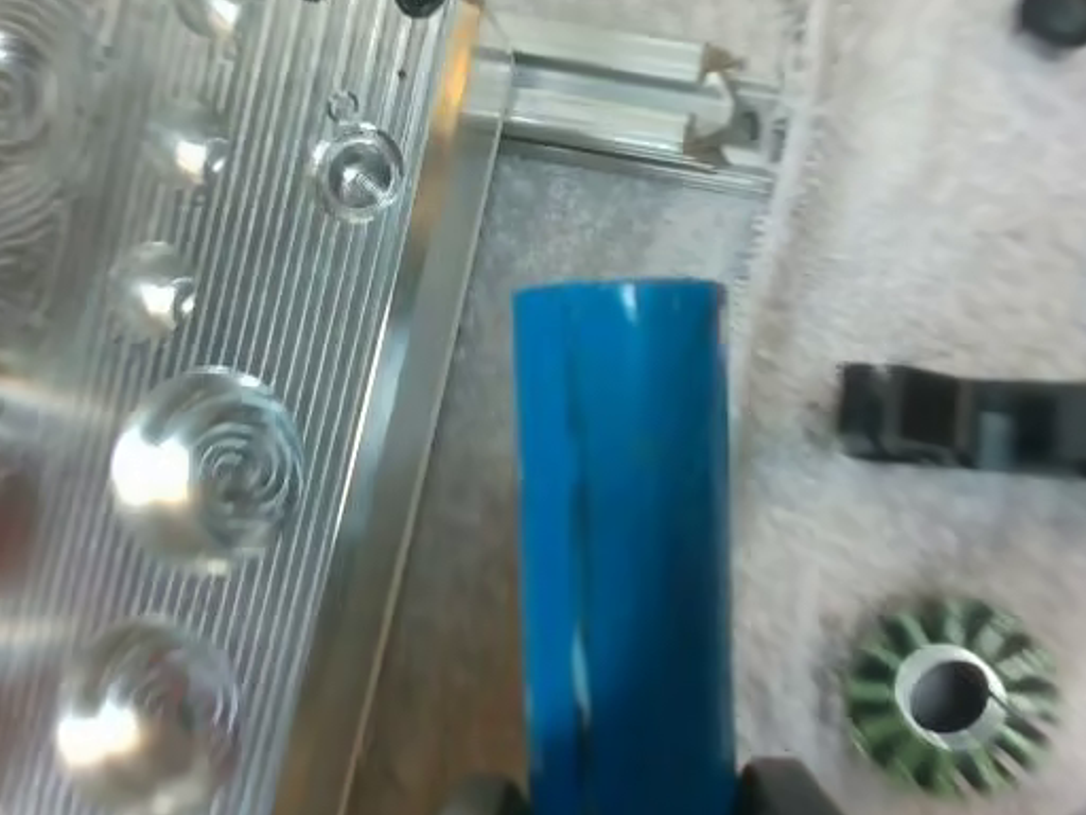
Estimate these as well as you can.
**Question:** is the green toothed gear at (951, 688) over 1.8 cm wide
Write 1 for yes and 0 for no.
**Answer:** 1

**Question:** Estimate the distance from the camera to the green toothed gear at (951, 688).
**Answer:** Around 24.4 cm

